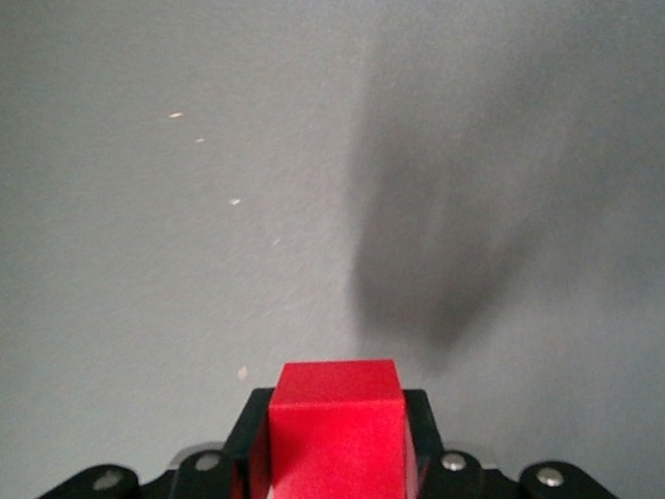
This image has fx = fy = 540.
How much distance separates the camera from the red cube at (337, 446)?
approx. 14.3cm
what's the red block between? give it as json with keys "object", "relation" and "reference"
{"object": "red block", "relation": "between", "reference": "black gripper fingers"}
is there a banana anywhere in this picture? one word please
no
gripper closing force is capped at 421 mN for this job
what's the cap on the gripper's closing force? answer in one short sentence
the closing force is capped at 421 mN.
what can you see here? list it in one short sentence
there's a red block, a black gripper with metal screws, a plain grey surface with a few pale specks, and a dark shadow.
